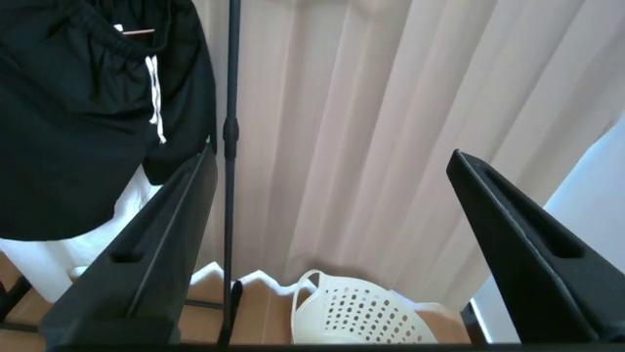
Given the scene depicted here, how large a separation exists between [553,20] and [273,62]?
0.63 metres

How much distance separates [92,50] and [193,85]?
0.26 m

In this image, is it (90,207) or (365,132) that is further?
(365,132)

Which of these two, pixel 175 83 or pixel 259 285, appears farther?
pixel 259 285

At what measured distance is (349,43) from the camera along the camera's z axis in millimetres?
730

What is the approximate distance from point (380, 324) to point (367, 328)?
61 millimetres

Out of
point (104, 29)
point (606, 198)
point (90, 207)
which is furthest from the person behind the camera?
point (606, 198)

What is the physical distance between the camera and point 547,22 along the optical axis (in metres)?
0.67

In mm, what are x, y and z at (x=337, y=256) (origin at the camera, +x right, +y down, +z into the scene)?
(102, 296, 1203)

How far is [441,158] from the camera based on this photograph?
0.91 meters

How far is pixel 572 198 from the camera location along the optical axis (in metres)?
0.93

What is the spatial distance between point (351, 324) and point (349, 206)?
1.453ft

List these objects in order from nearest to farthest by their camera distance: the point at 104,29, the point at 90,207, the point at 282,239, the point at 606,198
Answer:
1. the point at 104,29
2. the point at 90,207
3. the point at 606,198
4. the point at 282,239

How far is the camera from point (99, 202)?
0.63m

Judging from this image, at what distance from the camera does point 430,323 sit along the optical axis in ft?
4.46

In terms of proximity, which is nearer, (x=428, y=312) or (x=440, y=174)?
(x=440, y=174)

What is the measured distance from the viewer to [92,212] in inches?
24.71

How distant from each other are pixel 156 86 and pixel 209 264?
906mm

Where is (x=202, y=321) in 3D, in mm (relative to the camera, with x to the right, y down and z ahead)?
(-399, 524, 1153)

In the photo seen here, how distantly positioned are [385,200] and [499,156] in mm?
356

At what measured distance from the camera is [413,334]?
986 millimetres

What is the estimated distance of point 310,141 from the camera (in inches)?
35.10

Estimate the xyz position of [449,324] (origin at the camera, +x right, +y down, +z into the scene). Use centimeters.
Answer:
(61.0, 63.6, 136.7)
